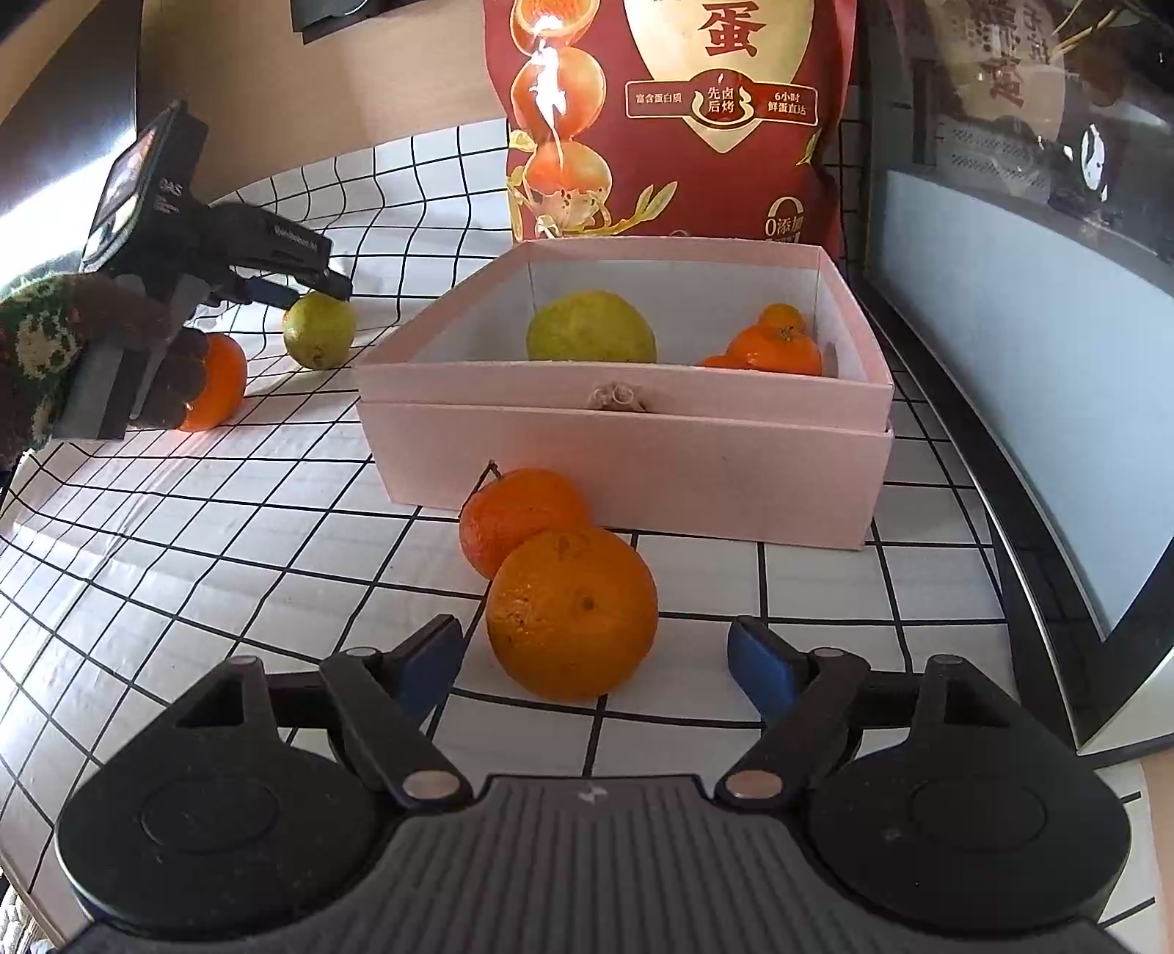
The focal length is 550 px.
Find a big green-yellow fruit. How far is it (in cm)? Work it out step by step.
Pixel: (580, 326)
Edges: (530, 324), (650, 327)
Size in pixels = √((650 - 530)² + (327 - 324)²) = 120 px
True size ≈ 5.8 cm
Depth = focal length × true size / size in pixels = 550 × 5.8 / 120 = 26.6 cm
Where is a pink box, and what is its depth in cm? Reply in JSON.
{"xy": [743, 455], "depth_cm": 17.4}
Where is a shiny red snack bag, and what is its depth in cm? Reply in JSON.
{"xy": [658, 117], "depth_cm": 27.8}
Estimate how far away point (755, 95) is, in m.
0.249
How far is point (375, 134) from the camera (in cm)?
41.4
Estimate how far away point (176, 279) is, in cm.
21.8
